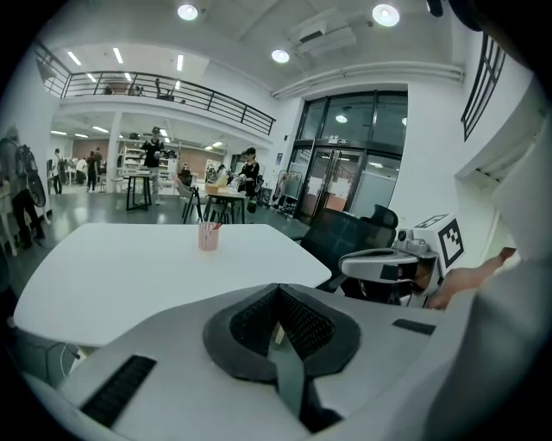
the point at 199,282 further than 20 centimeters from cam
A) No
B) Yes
B
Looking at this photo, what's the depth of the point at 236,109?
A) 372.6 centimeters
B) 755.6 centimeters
A
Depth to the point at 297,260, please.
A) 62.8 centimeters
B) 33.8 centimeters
A
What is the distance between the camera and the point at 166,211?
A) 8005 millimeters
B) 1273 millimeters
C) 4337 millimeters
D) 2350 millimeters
D
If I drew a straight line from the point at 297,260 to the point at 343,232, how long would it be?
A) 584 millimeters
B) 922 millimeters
A
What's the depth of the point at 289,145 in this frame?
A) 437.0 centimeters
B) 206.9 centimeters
A
